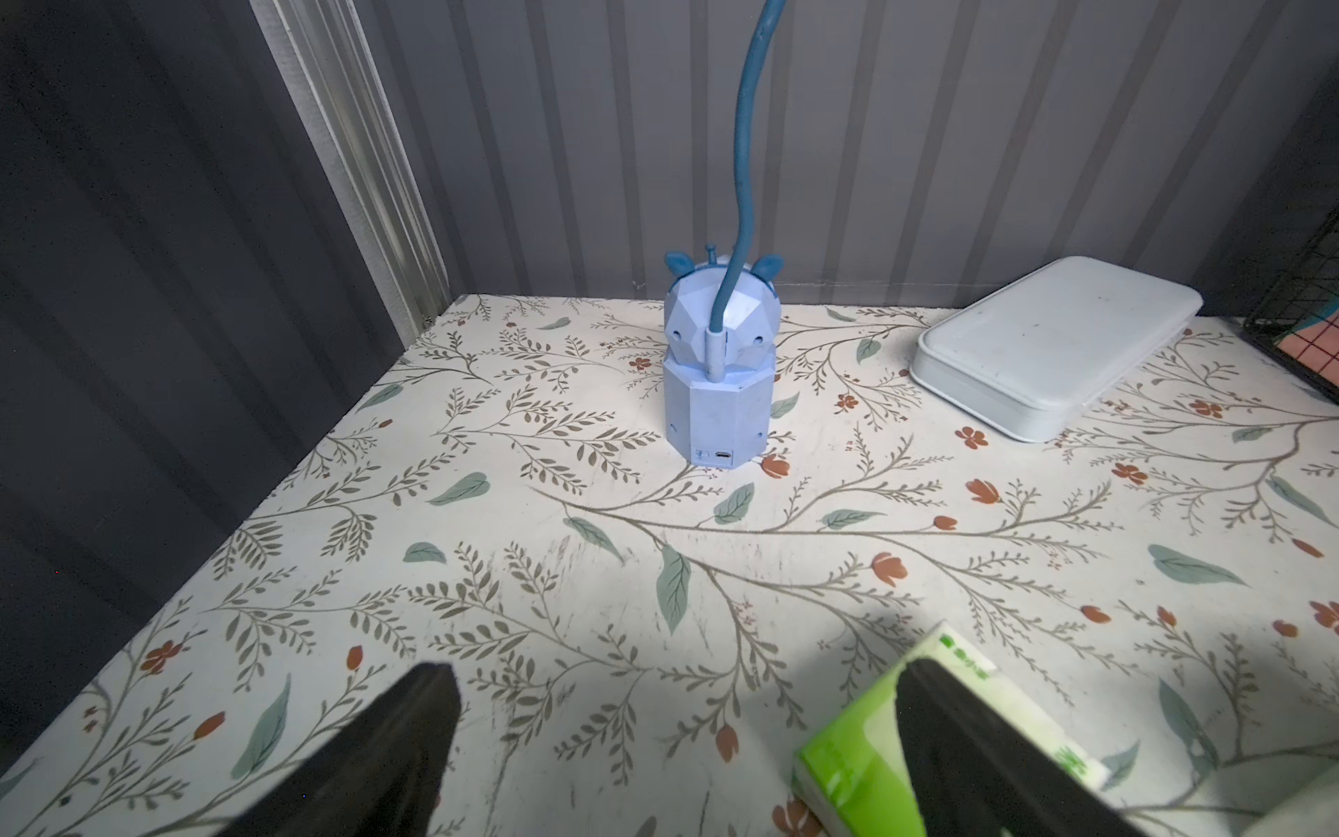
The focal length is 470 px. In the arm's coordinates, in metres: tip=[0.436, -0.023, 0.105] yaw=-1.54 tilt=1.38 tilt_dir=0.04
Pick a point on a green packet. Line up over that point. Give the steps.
Green packet: at (853, 780)
Where the gripper would land: (687, 823)
Gap right in the picture ≈ 0.049 m
Gap up in the picture ≈ 0.002 m
Picture right, in the arm's axes = (cos(yaw), sin(yaw)) = (cos(-1.54), sin(-1.54)) = (0.031, -1.000)
Picture up, in the arm's axes = (-sin(yaw), cos(yaw)) = (1.000, 0.031)
Move = gap right × picture right + gap up × picture up = 0.049 × (0.031, -1.000) + 0.002 × (1.000, 0.031) = (0.004, -0.049) m
Goal = tip + move = (0.436, -0.023) + (0.004, -0.049) = (0.440, -0.072) m
Distance to move = √(0.004² + (-0.049)²) = 0.049 m
Lined up to begin with (within 0.02 m)? 0.049 ≥ 0.02, so no
